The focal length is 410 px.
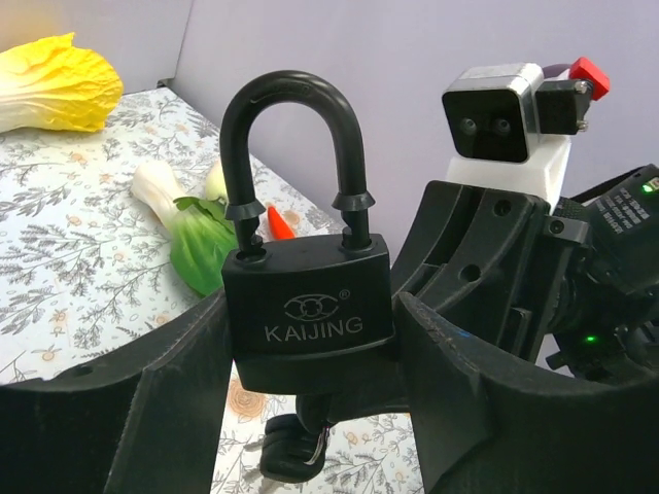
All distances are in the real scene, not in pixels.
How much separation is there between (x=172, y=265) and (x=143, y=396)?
0.446m

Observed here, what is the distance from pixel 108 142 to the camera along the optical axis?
57.8 cm

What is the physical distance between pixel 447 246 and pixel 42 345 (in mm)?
368

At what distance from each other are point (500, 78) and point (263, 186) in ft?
1.758

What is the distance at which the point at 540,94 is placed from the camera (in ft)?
0.585

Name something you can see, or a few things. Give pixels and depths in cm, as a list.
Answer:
- black KAIJING padlock (307, 309): 12.3 cm

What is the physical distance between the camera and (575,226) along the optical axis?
17.2 centimetres

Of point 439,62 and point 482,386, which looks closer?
point 482,386

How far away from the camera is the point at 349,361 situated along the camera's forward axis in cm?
13.0

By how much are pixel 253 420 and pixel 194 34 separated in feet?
2.182

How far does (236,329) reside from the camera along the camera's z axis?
12.9cm

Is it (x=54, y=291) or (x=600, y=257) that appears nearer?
(x=600, y=257)

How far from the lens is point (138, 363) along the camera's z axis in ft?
0.262

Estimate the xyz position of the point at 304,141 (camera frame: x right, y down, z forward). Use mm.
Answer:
(-31, -195, 722)

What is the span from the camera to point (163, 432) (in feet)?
0.260

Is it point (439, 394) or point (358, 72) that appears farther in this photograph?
point (358, 72)

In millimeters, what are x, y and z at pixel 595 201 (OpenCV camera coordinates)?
(160, -29, 233)

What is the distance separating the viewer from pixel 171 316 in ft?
1.458
